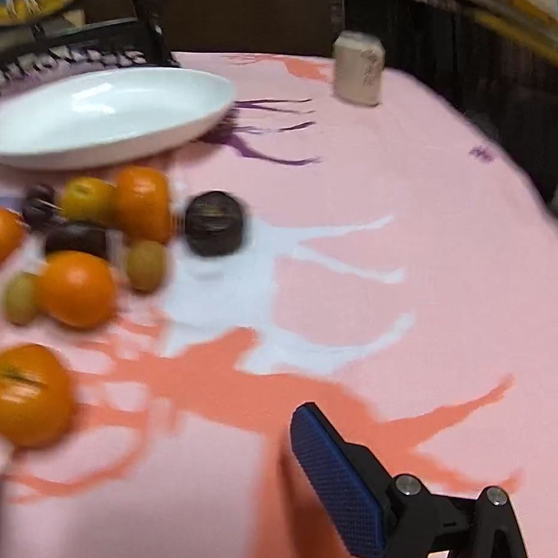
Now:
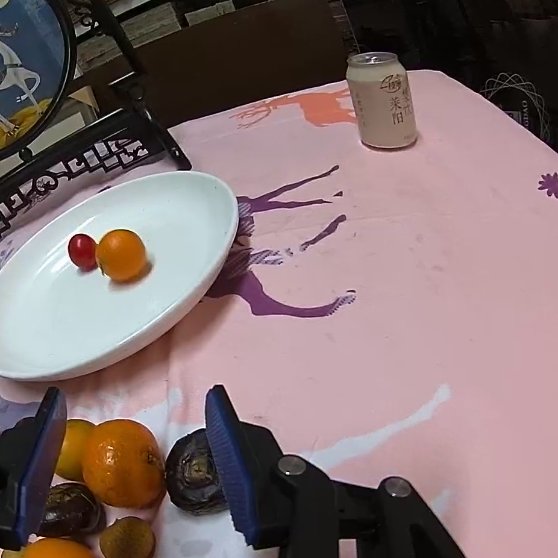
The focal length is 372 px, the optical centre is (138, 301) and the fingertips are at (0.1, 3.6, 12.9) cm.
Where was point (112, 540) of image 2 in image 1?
[129, 265]
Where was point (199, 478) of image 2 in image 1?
[219, 216]
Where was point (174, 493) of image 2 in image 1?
[194, 226]
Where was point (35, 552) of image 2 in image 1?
[50, 263]
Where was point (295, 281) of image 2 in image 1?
[274, 145]
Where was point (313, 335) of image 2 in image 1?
[289, 172]
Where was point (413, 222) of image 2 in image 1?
[368, 139]
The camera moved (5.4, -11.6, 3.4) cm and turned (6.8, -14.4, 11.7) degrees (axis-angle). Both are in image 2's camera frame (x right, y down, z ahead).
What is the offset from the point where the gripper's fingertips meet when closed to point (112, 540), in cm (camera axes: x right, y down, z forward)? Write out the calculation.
Match in image 1: (129, 265)
Lens distortion: too large to triangulate
Depth by eye ≈ 14.3 cm
Right of the camera ≈ -1.2 cm
Down from the camera ≈ 10.8 cm
Offset = (right, down, depth) - fingertips = (-1.2, 10.8, 14.3) - (0.1, 3.6, 12.9) = (-1.3, 7.2, 1.4) cm
Between the fingers? no
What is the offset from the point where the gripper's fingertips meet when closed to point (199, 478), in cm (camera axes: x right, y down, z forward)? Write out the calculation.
Match in image 1: (219, 216)
Lens distortion: too large to triangulate
Depth by eye ≈ 15.0 cm
Right of the camera ≈ 2.7 cm
Down from the camera ≈ 7.8 cm
Offset = (right, down, depth) - fingertips = (2.7, 7.8, 15.0) - (0.1, 3.6, 12.9) = (2.6, 4.2, 2.1) cm
Between the fingers? no
